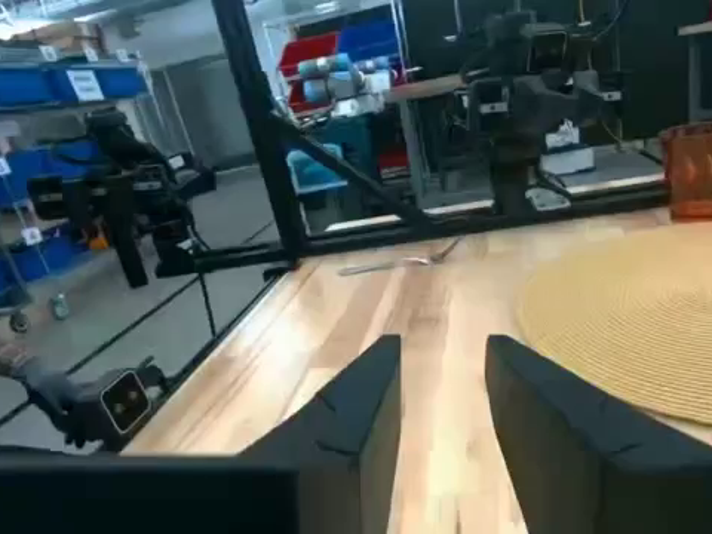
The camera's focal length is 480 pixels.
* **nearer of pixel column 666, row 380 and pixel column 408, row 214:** pixel column 666, row 380
